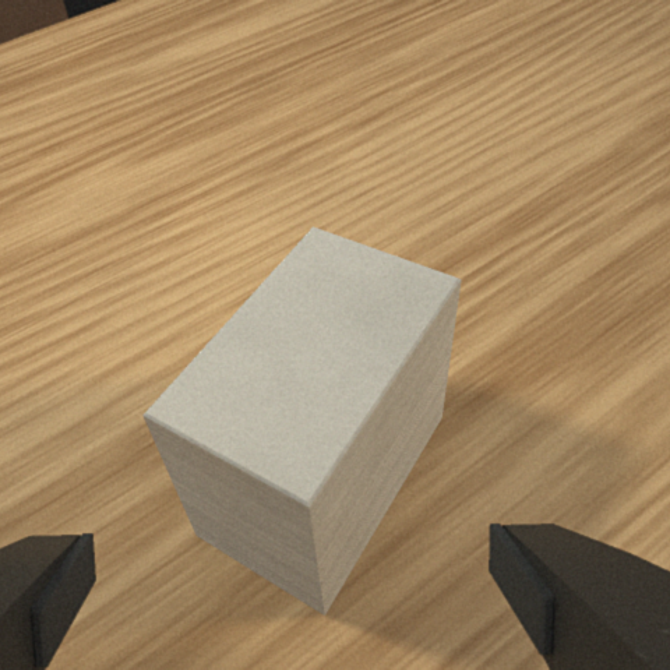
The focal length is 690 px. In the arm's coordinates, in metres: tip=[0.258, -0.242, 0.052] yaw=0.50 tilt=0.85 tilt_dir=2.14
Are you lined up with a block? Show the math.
Block: pixel (310, 411)
Going straight down, the gripper lands at: (308, 629)
Gap right in the image ≈ 0.004 m
Gap up in the image ≈ 0.020 m
Image right, in the arm's axes = (cos(yaw), sin(yaw)) = (cos(0.50), sin(0.50)) = (0.878, 0.479)
Image up, in the arm's axes = (-sin(yaw), cos(yaw)) = (-0.479, 0.878)
Move = gap right × image right + gap up × image up = 0.004 × (0.878, 0.479) + 0.020 × (-0.479, 0.878) = (-0.006, 0.019) m
Target = tip + move = (0.258, -0.242) + (-0.006, 0.019) = (0.252, -0.223) m
Length of the move = √((-0.006)² + 0.019²) = 0.01992 m
Lined up (within 0.02 m)? 0.01992 < 0.02, so yes
